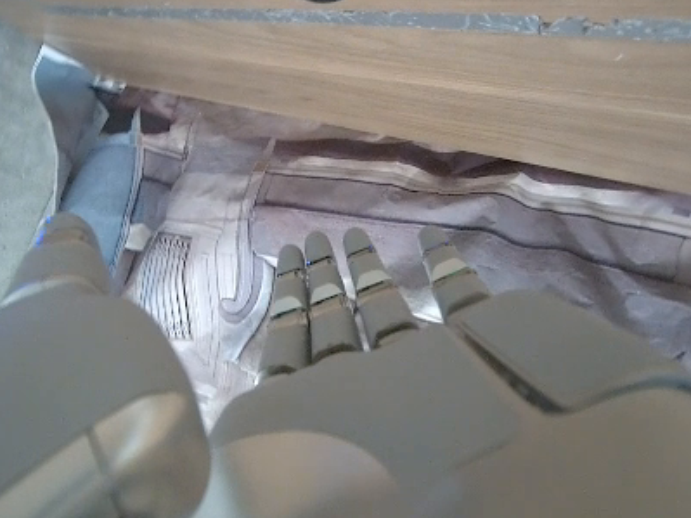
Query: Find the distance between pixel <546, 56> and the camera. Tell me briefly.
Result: 11.7 in.
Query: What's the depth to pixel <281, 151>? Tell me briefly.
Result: 24.5 in, roughly.
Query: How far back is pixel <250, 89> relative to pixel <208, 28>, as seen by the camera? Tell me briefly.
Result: It's 6.3 in deeper.
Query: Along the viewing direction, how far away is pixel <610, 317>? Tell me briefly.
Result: About 18.4 in from the camera.
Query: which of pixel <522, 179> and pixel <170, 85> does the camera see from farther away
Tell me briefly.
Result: Pixel <170, 85> is more distant.
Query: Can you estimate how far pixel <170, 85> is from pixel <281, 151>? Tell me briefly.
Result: I'd say 11.2 in.
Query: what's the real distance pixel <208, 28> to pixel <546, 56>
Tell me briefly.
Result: roughly 13.4 in
